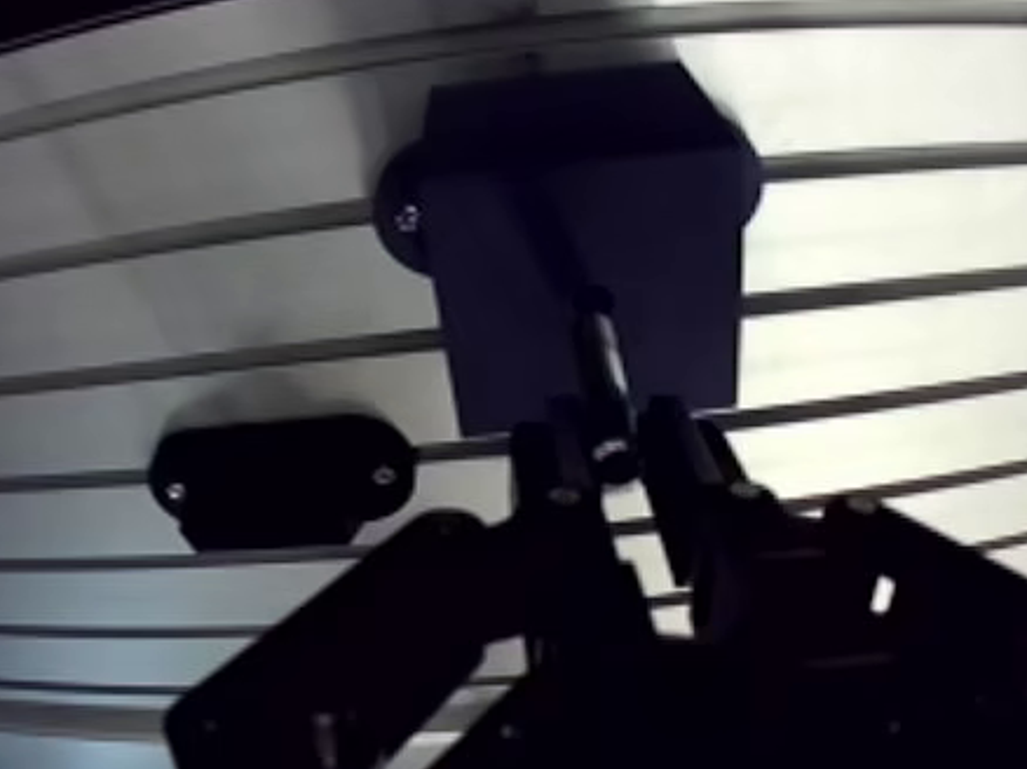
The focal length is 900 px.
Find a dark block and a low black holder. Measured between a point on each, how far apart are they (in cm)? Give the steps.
Dark block: pixel (580, 200), depth ≈ 19.8 cm
Low black holder: pixel (280, 481), depth ≈ 32.2 cm
Gap across the image ≈ 12.3 cm
Depth gap = 32.2 − 19.8 = 12.4 cm
Distance = √(gap across the image² + depth gap²) = √(12.3² + 12.4²) = 17.5 cm
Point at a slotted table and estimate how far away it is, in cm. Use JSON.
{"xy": [1014, 223], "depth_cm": 27.2}
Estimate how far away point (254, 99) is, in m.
0.257
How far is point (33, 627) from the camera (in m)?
0.410
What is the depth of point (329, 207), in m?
0.281
